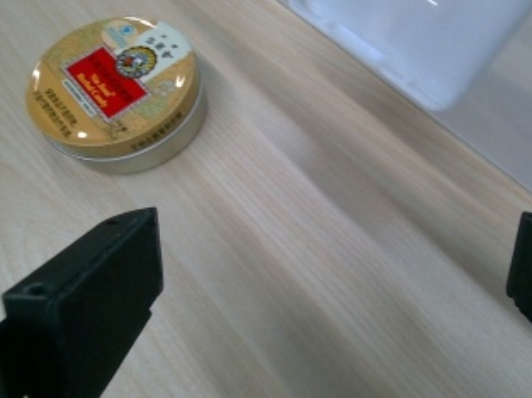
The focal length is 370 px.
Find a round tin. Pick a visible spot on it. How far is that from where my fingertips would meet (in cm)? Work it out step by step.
Where the fingertips would meet: pixel (326, 215), depth ≈ 11.2 cm
Round tin: pixel (116, 96), depth ≈ 14.8 cm
Ahead = object depth - fingertip depth = 14.8 - 11.2 = 3.6 cm
Right of the fingertips ≈ -8.1 cm
Down from the fingertips ≈ -4.6 cm
Straight-line distance = sqrt(ahead^2 + right^2 + down^2) = sqrt(3.6^2 + (-8.1)^2 + (-4.6)^2) = 10.0 cm
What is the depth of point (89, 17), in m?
0.20
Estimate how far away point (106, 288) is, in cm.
6.6
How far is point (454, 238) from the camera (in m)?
0.14
